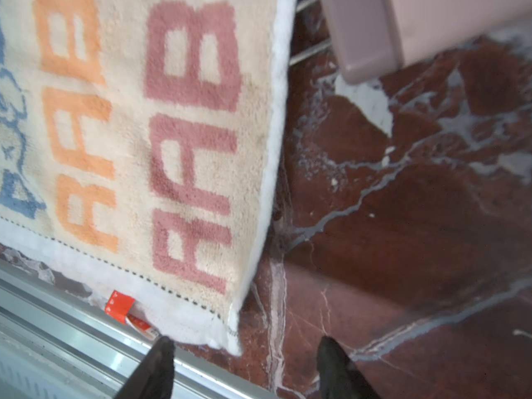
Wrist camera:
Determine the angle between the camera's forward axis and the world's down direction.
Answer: 25°
